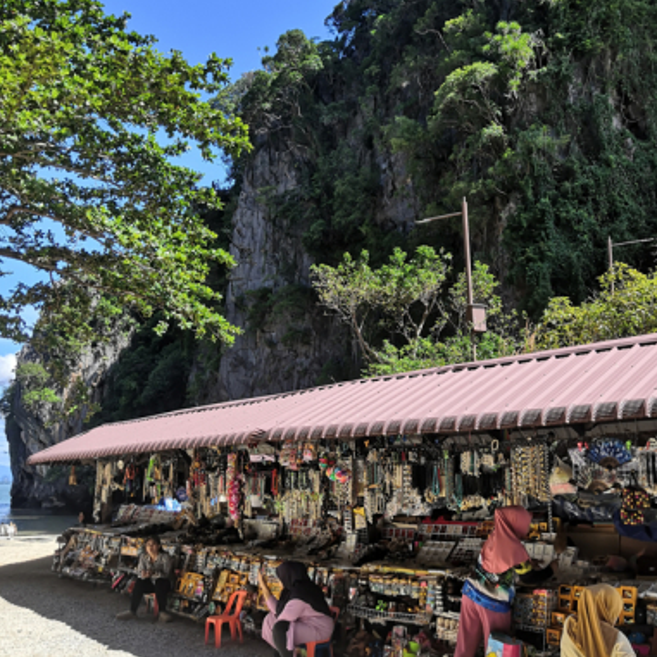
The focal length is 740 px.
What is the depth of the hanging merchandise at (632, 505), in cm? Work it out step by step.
Opposite edges: (634, 485), (634, 525)
True size ≈ 38.7 cm
Size in pixels = 525 - 485 = 40 px
Depth = focal length * true size / size in pixels = 740 * 38.7 / 40 = 716.0 cm
